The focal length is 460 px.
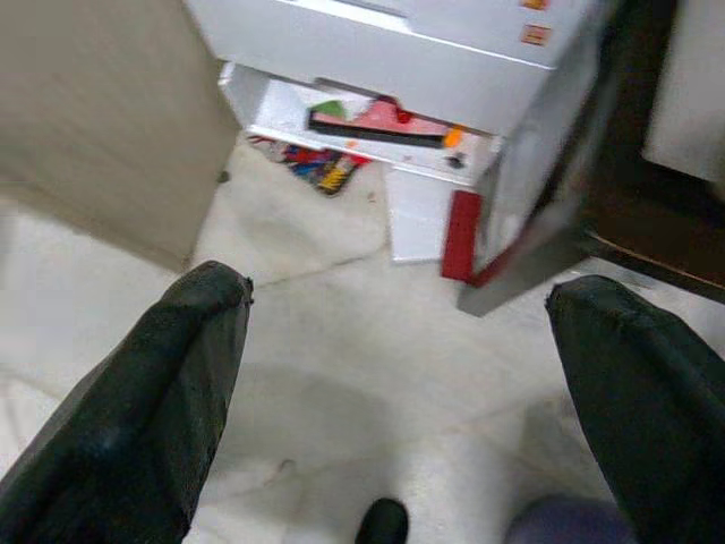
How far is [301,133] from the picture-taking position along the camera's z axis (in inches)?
28.70

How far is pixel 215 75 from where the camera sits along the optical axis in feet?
2.110

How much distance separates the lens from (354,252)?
74.4 centimetres

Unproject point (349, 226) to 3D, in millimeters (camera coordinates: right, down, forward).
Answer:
(-21, -71, 752)

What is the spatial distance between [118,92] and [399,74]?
30.5cm

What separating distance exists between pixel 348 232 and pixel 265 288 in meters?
0.161

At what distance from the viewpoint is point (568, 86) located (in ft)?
1.443

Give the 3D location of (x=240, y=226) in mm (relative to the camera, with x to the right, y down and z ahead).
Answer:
(-201, -71, 757)

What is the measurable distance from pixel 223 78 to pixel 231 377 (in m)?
0.622

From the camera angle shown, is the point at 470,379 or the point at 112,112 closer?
the point at 112,112

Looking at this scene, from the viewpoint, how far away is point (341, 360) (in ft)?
2.342

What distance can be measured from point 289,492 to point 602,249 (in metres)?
0.569

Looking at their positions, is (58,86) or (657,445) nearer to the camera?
(657,445)

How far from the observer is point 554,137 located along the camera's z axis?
1.477 ft

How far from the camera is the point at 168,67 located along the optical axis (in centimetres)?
54.1

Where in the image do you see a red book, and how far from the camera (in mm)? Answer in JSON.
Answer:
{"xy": [459, 237], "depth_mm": 718}

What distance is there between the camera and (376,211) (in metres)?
0.754

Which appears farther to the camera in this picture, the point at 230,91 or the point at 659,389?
the point at 230,91
